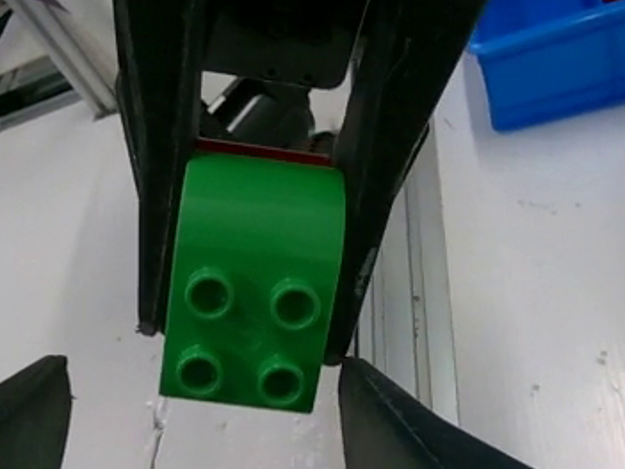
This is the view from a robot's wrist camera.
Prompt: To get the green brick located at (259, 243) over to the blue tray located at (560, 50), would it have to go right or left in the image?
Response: Right.

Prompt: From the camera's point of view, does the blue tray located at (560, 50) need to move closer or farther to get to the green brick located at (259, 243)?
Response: Closer.

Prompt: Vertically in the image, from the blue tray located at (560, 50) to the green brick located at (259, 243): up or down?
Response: Down.

